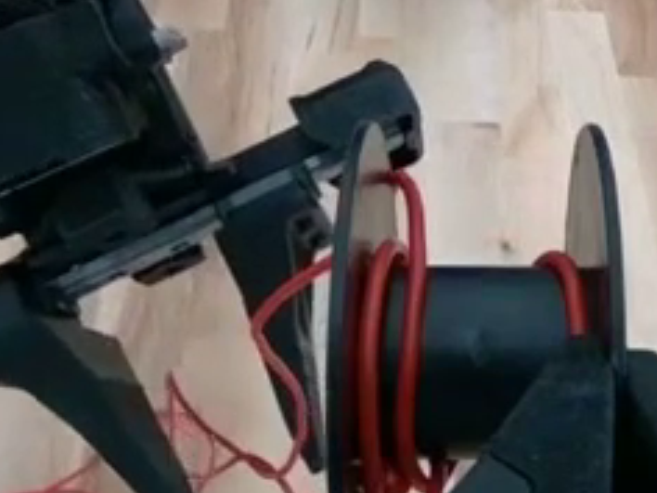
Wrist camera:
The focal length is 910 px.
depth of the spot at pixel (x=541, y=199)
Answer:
21.2 in
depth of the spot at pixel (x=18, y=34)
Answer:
8.9 in
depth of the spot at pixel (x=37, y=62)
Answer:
8.9 in
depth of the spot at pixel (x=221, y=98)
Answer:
23.1 in
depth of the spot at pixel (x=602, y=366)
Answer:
3.7 in
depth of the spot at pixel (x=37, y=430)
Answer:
18.3 in
